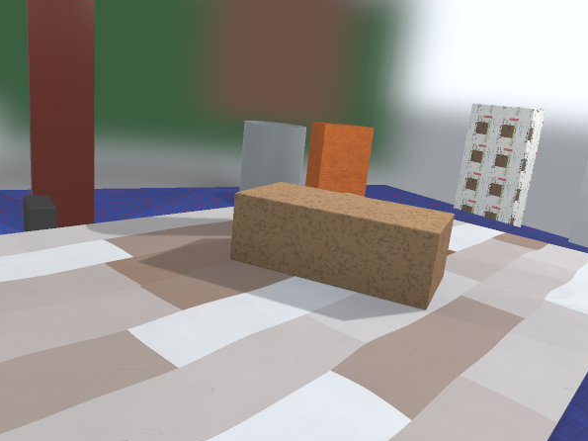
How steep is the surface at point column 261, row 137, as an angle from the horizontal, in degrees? 90 degrees
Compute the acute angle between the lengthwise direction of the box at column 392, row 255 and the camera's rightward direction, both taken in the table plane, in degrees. 26 degrees
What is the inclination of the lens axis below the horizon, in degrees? 14 degrees
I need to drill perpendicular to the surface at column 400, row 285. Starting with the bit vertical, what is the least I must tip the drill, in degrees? 90 degrees
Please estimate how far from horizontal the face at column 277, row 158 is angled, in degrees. 90 degrees
